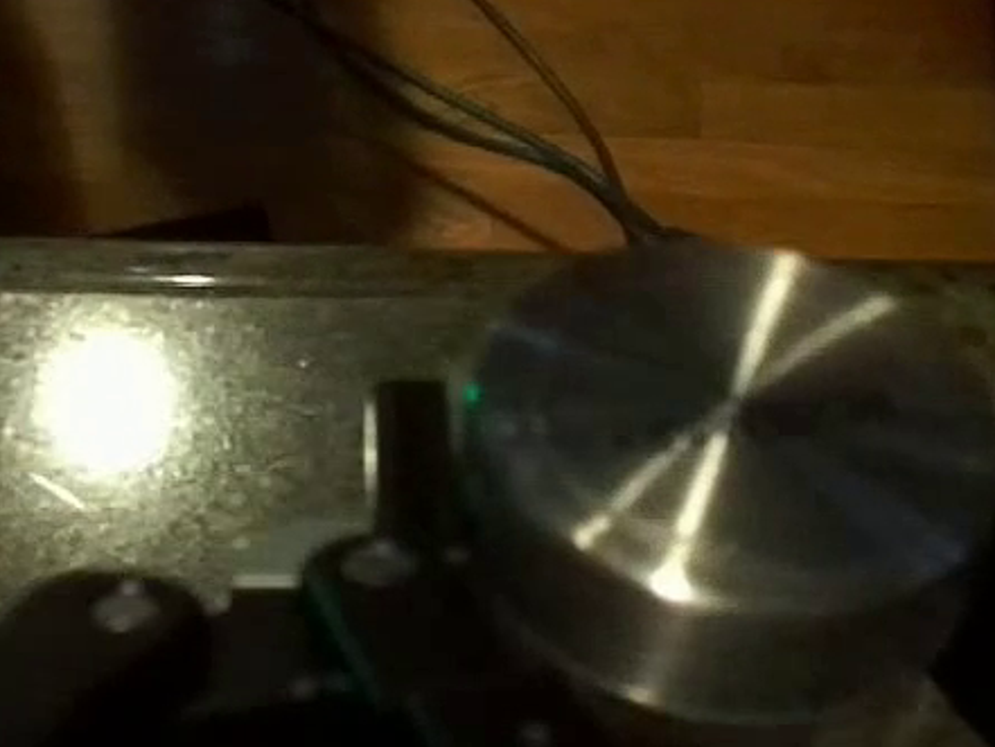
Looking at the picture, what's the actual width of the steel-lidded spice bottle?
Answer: I'd put it at 44mm.
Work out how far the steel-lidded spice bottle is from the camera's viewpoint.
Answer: About 132mm.
